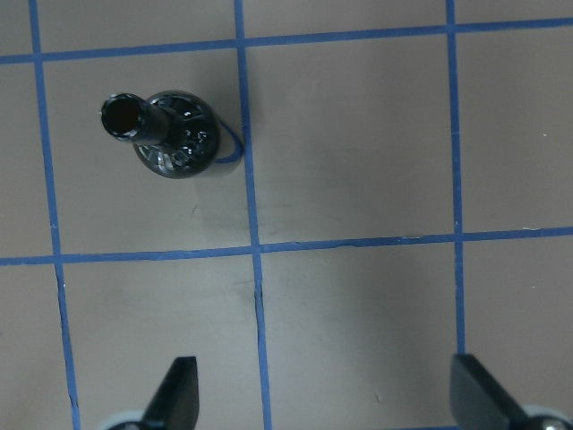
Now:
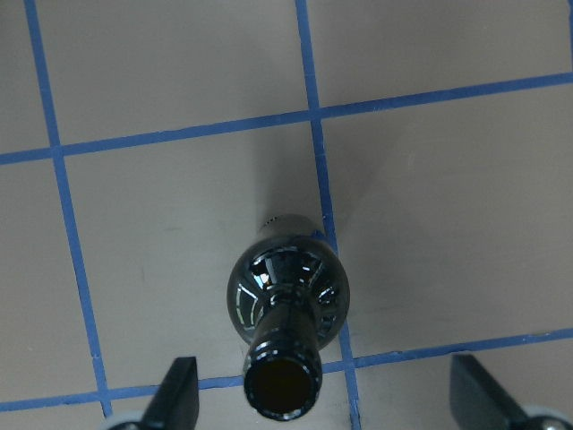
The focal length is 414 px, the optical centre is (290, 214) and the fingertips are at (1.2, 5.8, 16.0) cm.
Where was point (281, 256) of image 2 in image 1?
[173, 99]
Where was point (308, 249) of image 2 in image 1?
[198, 104]
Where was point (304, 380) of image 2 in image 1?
[135, 117]
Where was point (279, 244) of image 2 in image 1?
[174, 94]
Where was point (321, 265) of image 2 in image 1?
[202, 116]
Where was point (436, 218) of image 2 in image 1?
[332, 134]
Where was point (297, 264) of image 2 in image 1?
[184, 107]
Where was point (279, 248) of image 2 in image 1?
[175, 95]
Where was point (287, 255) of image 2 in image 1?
[179, 100]
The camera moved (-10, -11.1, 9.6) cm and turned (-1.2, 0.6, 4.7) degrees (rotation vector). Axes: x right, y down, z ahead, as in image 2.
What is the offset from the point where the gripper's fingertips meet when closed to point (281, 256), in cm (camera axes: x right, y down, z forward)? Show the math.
Match in image 1: (173, 99)
Lens distortion: small
Corrected for the turn = (173, 99) rotated by (1.2, -0.6, -4.7) degrees = (158, 100)
Parallax in y = 100 - 256 = -156 px
Pixels from centre = 100 - 214 = -114 px
Depth = (focal length · move down - pixels from centre · move ahead) / parallax = (414 · (-11.1) - (-114) · 9.6) / (-156) = (-4595.4 - (-1094.4)) / (-156) = -3501 / (-156) = 22.4 cm
Right of the camera = (x - centre x) · depth / focal length = (281 - 290) · 22.4 / 414 = -0.5 cm
Down from the camera = (y - centre y) · depth / focal length = (256 - 214) · 22.4 / 414 = 2.3 cm
Offset = (right, down, depth) - fingertips = (-0.5, 2.3, 22.4) - (1.2, 5.8, 16.0) = (-1.7, -3.5, 6.4) cm
Between the fingers? no
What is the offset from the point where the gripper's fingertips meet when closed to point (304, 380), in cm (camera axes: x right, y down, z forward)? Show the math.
Match in image 1: (135, 117)
Lens distortion: small
Corrected for the turn = (135, 117) rotated by (1.2, -0.6, -4.7) degrees = (121, 121)
Parallax in y = 121 - 380 = -259 px
Pixels from centre = 121 - 214 = -93 px
Depth = (focal length · move down - pixels from centre · move ahead) / parallax = (414 · (-11.1) - (-93) · 9.6) / (-259) = (-4595.4 - (-892.8)) / (-259) = -3702.6 / (-259) = 14.3 cm
Right of the camera = (x - centre x) · depth / focal length = (304 - 290) · 14.3 / 414 = 0.5 cm
Down from the camera = (y - centre y) · depth / focal length = (380 - 214) · 14.3 / 414 = 5.7 cm
Offset = (right, down, depth) - fingertips = (0.5, 5.7, 14.3) - (1.2, 5.8, 16.0) = (-0.7, -0.1, -1.7) cm
Between the fingers? yes
